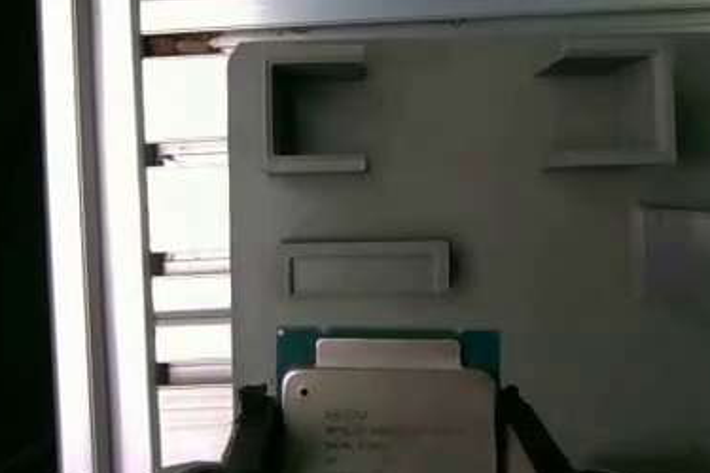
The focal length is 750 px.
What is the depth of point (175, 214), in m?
0.270
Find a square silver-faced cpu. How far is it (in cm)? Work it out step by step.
Pixel: (389, 420)
Endpoints: (286, 461), (495, 461)
Size in the image = 495 - 286 = 209 px
Actual size ~ 4.1 cm
Distance from the camera = focal length * actual size / size in the image = 750 * 4.1 / 209 = 14.7 cm
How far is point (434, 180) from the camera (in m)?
0.262
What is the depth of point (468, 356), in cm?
15.8
